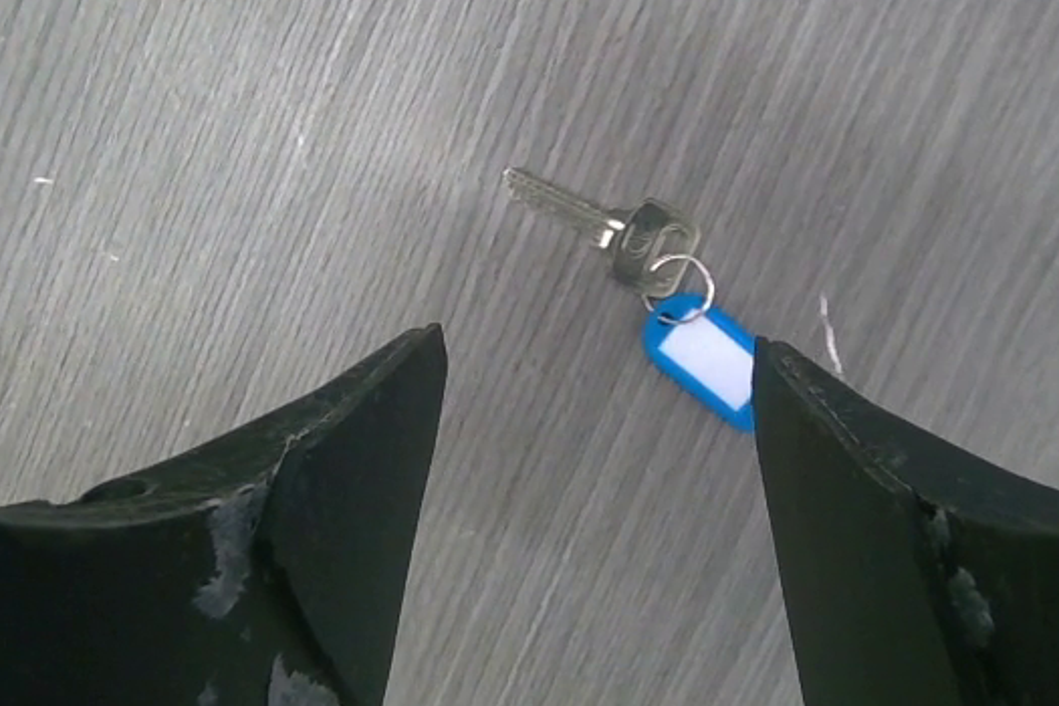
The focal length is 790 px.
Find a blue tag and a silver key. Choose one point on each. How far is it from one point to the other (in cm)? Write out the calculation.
Blue tag: at (707, 351), depth ~ 20.9 cm
Silver key: at (652, 230), depth ~ 20.6 cm
Difference across the image ~ 3.5 cm
Depth difference = 20.9 - 20.6 = 0.3 cm
Distance = sqrt(difference across the image**2 + depth difference**2) = sqrt(3.5**2 + 0.3**2) = 3.5 cm
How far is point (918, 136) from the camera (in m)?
0.21
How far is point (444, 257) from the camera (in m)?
0.20
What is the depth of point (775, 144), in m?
0.21
